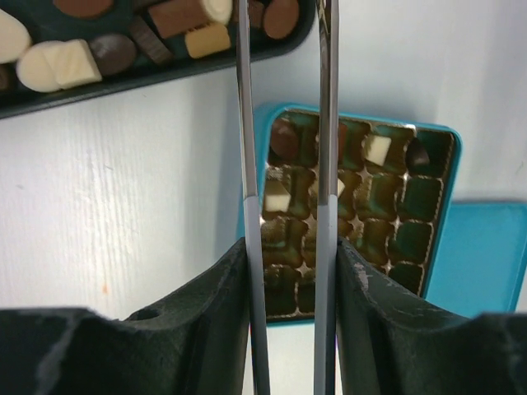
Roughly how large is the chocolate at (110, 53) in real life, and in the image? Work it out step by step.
True size ≈ 2.8 cm
Opposite edges: (94, 60), (134, 45)
Size in the image = √((134 - 94)² + (60 - 45)²) = 43 px
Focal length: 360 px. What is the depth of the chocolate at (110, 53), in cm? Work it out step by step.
Distance from the camera = focal length · true size / size in the image = 360 · 2.8 / 43 = 23.4 cm
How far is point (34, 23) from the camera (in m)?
0.237
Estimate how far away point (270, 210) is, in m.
0.293
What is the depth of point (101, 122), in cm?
26.6
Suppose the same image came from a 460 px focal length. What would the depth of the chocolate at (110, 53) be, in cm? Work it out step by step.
Distance from the camera = focal length · true size / size in the image = 460 · 2.8 / 43 = 30.0 cm
